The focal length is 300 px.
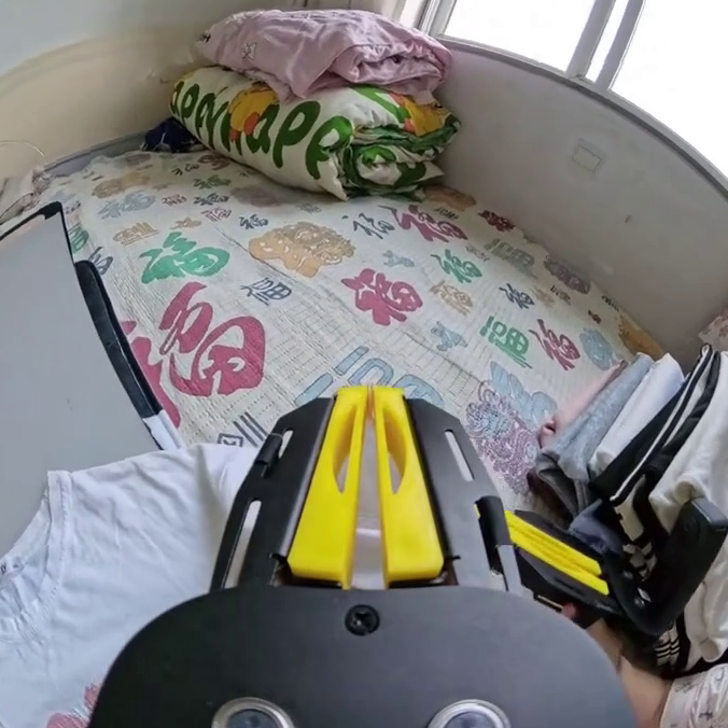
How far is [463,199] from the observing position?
1.245 metres

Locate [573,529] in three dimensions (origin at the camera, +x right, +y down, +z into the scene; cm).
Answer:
(29.1, 22.4, 31.8)

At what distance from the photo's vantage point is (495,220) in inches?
45.88

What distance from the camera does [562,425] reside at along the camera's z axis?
18.24 inches

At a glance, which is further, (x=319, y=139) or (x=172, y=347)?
(x=319, y=139)

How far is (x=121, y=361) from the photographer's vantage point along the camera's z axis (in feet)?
1.250

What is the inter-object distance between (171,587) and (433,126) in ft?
4.966

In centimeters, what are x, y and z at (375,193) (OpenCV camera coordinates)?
(4.0, -64.3, 104.5)

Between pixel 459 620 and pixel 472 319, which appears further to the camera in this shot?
pixel 472 319

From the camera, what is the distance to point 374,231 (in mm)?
845

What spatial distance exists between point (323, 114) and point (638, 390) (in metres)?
1.044

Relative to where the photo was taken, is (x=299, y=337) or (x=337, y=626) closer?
(x=337, y=626)

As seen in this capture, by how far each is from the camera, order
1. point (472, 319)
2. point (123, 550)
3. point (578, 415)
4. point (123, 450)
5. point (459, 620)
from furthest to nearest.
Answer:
point (472, 319), point (578, 415), point (123, 450), point (123, 550), point (459, 620)

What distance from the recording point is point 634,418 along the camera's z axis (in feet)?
1.116

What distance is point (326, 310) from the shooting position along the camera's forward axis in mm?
566

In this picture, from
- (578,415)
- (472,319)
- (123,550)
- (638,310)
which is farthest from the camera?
(638,310)

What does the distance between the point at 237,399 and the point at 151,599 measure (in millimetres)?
278

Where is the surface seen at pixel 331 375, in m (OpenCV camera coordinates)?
(-0.051, 0.017, 0.466)

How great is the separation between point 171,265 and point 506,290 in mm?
859

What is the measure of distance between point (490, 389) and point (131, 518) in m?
0.577

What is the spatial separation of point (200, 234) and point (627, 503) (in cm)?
96.2

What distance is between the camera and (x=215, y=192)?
0.856m

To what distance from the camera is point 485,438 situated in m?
0.452
